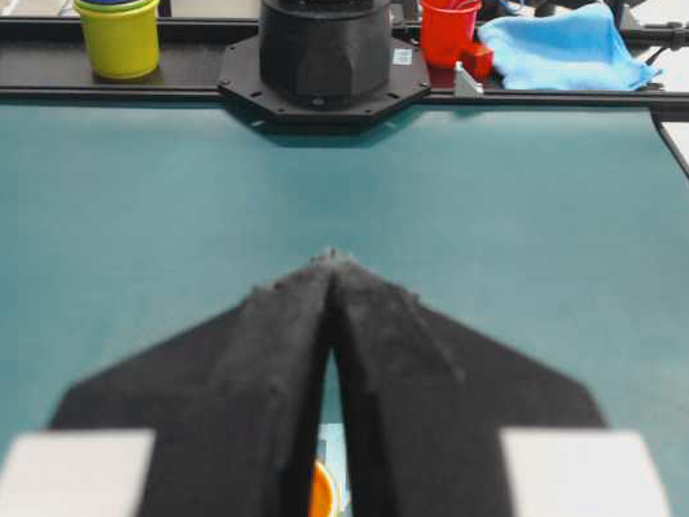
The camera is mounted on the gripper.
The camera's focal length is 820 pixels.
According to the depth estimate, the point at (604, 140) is 24.7 inches from the camera.
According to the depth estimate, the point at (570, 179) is 22.8 inches from the camera.
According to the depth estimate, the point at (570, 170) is 23.2 inches from the camera.
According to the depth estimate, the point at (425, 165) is 22.9 inches from the camera.
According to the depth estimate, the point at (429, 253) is 19.8 inches from the camera.
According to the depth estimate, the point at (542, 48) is 28.6 inches from the camera.
